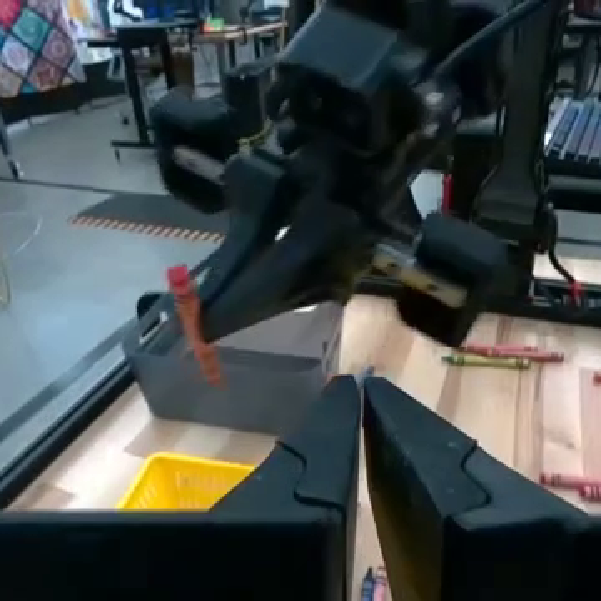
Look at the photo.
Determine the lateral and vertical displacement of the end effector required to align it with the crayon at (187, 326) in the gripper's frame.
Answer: left 6.1 cm / down 2.8 cm
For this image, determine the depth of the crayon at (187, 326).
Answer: 22.2 cm
